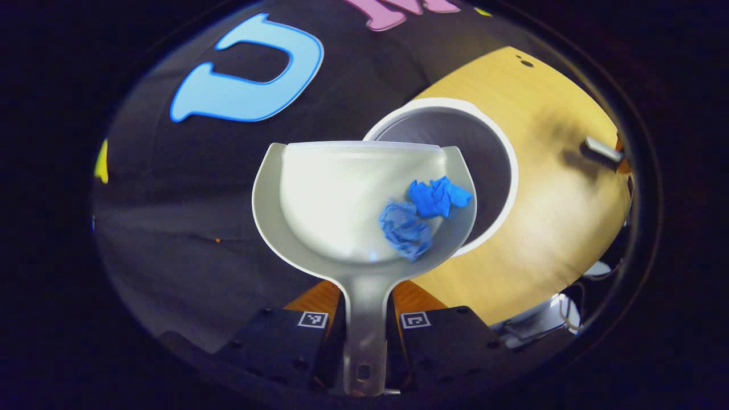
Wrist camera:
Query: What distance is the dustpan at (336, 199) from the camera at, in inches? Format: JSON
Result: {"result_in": 5.9}
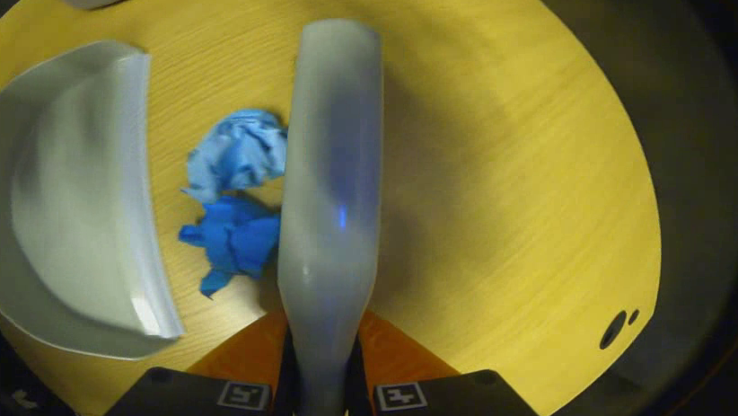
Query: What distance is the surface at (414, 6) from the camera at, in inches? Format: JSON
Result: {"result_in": 4.9}
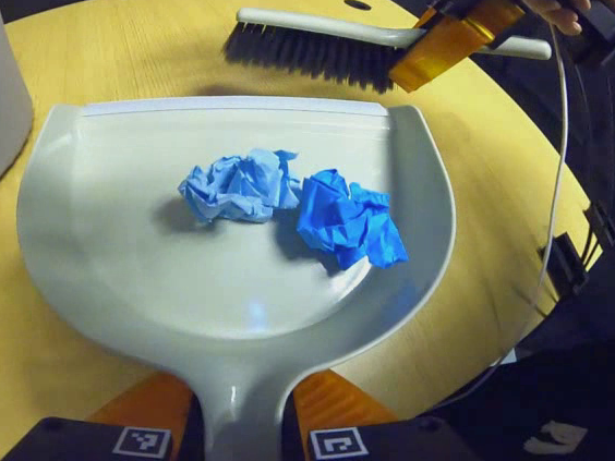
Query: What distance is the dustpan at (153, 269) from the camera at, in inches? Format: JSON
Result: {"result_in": 5.3}
